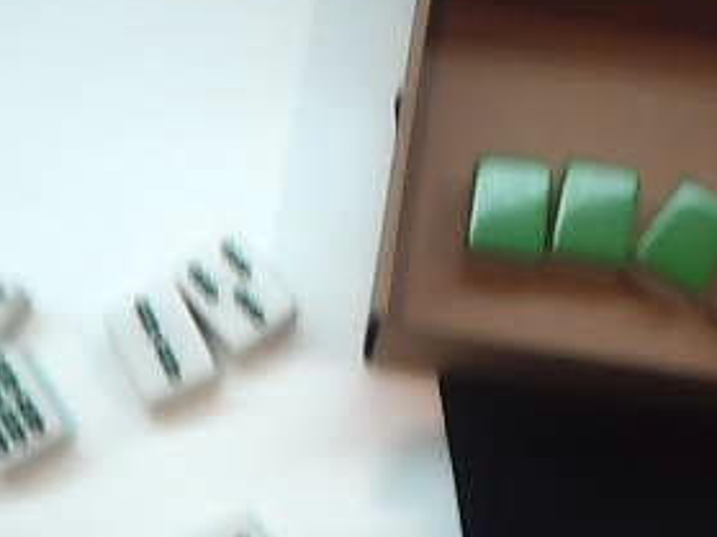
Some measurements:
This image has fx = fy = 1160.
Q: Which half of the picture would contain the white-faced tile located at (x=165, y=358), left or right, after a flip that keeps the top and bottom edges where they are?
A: right
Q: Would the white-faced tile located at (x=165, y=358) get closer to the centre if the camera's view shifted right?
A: no
